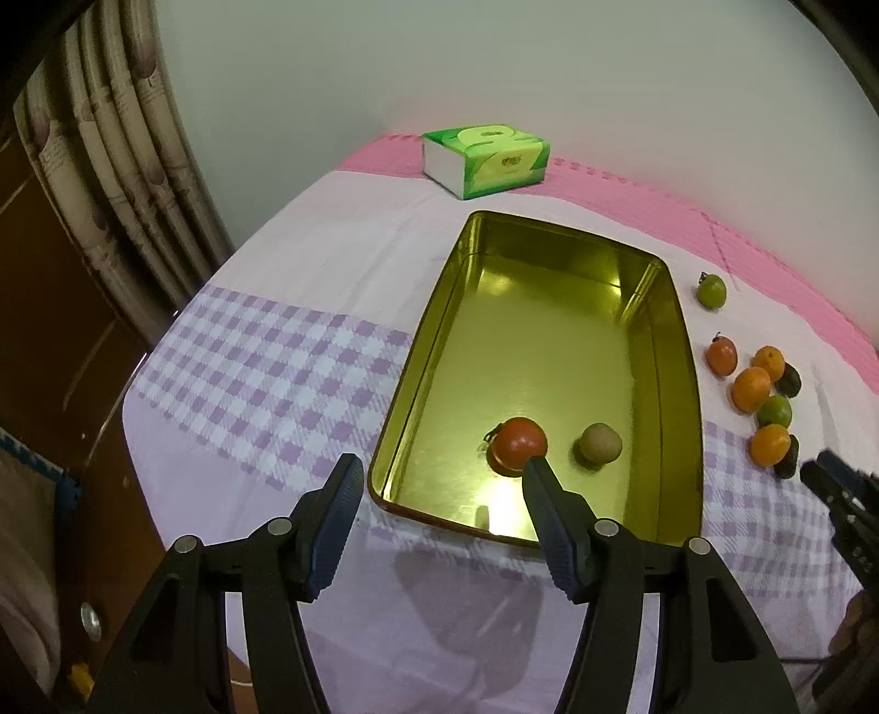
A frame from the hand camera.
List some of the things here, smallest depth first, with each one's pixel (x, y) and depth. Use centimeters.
red tomato: [518, 439]; 17.3 cm
orange fruit: [721, 357]; 21.1 cm
gold metal tray: [566, 330]; 24.4 cm
green tomato: [711, 291]; 25.0 cm
green tissue pack: [470, 162]; 30.7 cm

